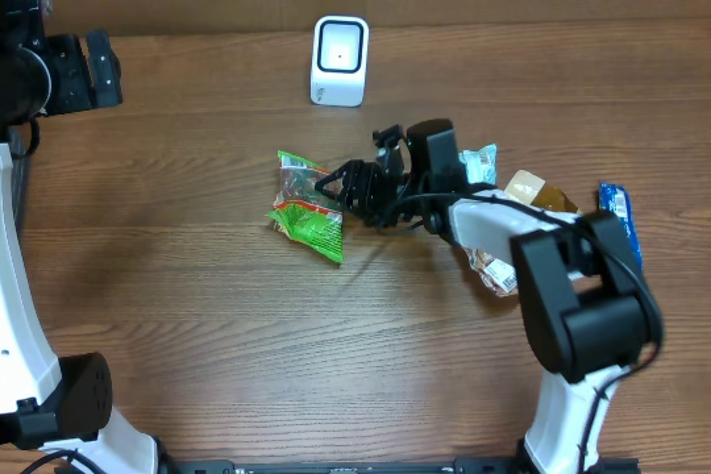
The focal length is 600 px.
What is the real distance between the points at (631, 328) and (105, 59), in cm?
51.1
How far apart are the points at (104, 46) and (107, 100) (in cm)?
4.8
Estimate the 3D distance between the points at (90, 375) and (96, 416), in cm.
3.3
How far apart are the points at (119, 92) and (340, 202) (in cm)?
37.7
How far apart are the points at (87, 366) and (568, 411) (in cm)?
43.8
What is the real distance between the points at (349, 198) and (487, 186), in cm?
19.3
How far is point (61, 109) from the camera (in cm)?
54.0
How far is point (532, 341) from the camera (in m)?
0.546
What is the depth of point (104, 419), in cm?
49.6
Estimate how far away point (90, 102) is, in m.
0.537
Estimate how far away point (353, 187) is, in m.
0.834
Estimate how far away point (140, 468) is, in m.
0.647
